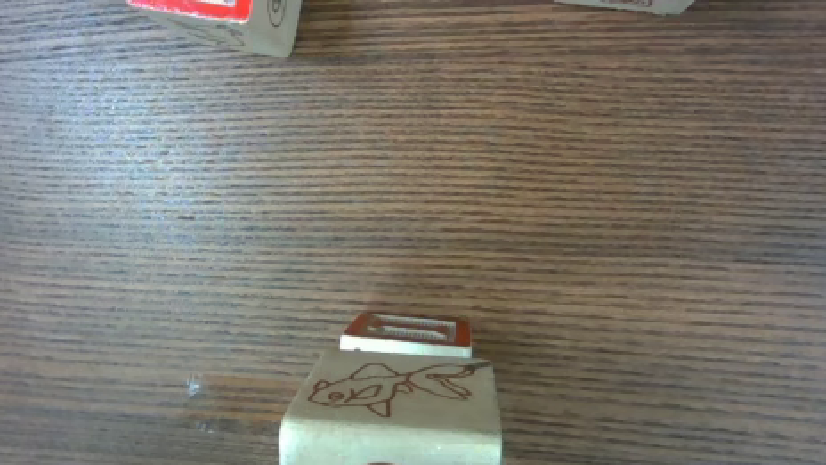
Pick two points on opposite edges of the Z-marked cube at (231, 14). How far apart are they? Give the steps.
Physical span ≈ 3.5 cm
Endpoints: (150, 14), (298, 14)
Apparent span = 298 - 150 = 148 px
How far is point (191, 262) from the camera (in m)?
0.166
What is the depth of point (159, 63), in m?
0.159
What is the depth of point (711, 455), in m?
0.153
